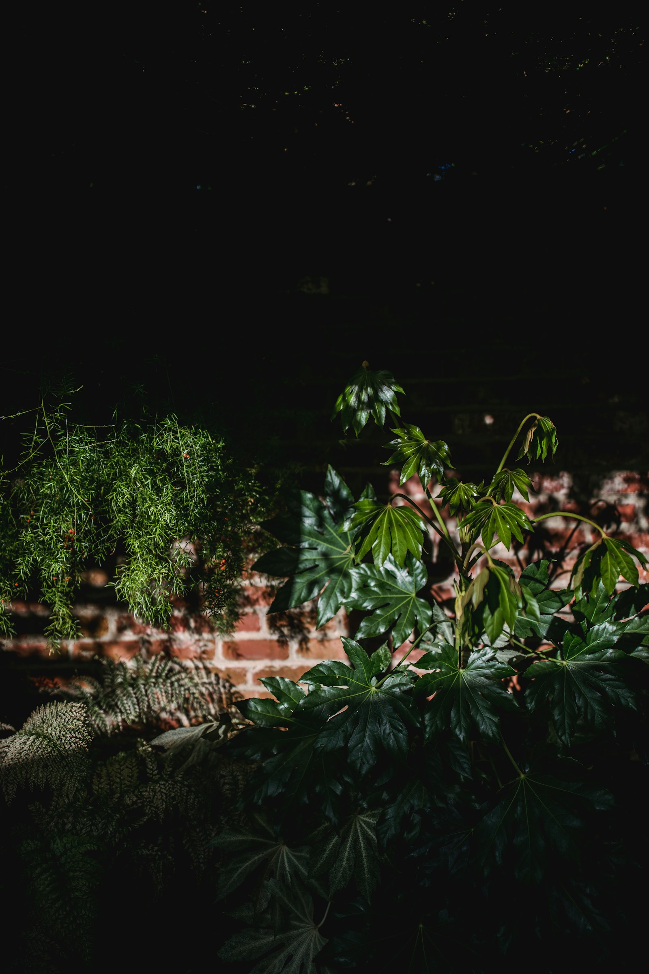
Q1. distance camera the large palmate leaf located at (313,550)
Give it in m.
A1. The depth is 1.47 meters.

Q2. Camera distance of the sunlit green leaf located at (463,692) in m?
A2. Roughly 1.27 meters.

Q3. Judging from the image, how far is the red brick located at (255,650) from the green stem located at (569,515) in m?
A3. Roughly 1.18 meters in a straight line.

Q4. Report the depth value at the red brick located at (255,650). Give it in m.
A4. That's 1.96 meters.

Q5. For the log: distance between the spot at (158,261) and the large palmate leaf located at (313,550) in m?
A5. Just about 0.94 meters.

